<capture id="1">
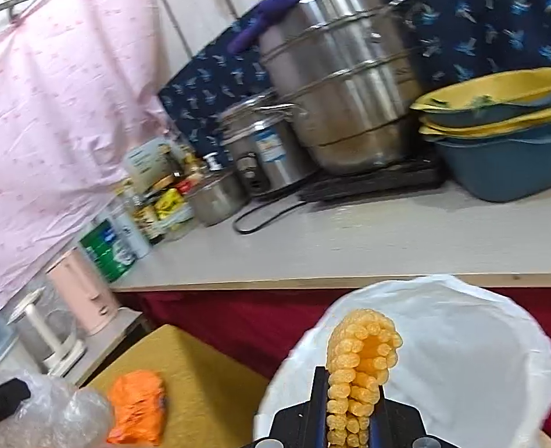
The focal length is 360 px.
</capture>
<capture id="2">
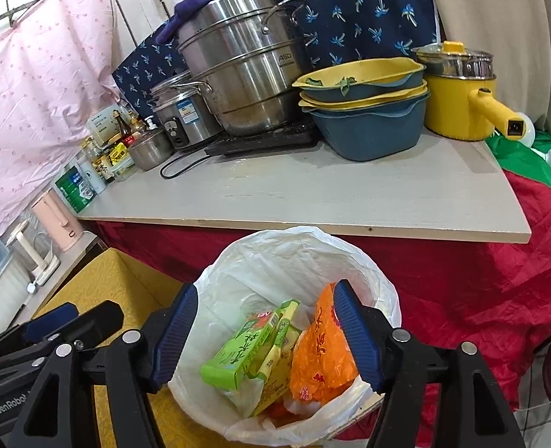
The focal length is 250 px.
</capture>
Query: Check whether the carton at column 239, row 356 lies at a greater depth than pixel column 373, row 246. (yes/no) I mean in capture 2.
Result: no
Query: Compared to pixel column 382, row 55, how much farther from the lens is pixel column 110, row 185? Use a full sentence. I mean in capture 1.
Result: The depth of pixel column 110, row 185 exceeds that of pixel column 382, row 55 by 30.7 inches.
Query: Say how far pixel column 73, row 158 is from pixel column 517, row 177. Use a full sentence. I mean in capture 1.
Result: distance from pixel column 73, row 158 to pixel column 517, row 177 is roughly 51.3 inches
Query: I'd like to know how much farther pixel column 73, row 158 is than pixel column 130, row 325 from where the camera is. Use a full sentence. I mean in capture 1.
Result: Pixel column 73, row 158 is more remote from the camera than pixel column 130, row 325 by 10.9 inches.
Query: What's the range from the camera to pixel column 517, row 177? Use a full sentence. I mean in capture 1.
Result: The depth of pixel column 517, row 177 is 14.4 inches.
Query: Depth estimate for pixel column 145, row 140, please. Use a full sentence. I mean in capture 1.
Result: From the look of it, pixel column 145, row 140 is 54.5 inches from the camera.
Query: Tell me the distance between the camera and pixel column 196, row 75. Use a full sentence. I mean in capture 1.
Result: The camera is separated from pixel column 196, row 75 by 47.4 inches.
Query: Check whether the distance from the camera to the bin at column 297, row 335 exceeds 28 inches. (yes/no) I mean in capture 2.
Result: no
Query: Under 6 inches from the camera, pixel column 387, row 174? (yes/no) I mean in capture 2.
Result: no
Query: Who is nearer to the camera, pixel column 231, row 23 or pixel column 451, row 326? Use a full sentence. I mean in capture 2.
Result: Out of pixel column 231, row 23 and pixel column 451, row 326, closest to the camera is pixel column 231, row 23.
